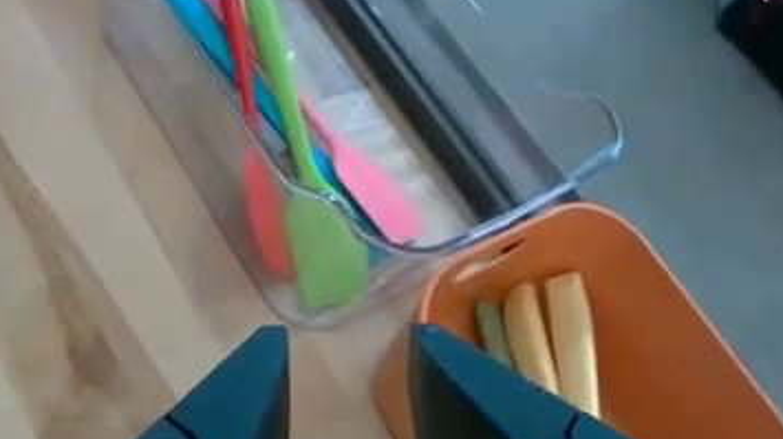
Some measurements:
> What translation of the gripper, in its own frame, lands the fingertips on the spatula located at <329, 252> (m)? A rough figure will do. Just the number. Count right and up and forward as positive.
(0.01, -0.08, 0.24)
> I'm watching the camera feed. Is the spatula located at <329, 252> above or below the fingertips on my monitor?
Above.
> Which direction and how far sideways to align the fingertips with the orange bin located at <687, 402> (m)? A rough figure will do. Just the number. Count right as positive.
0.18
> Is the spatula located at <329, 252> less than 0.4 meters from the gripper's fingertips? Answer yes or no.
Yes.
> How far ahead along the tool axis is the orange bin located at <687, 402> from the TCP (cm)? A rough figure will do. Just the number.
20
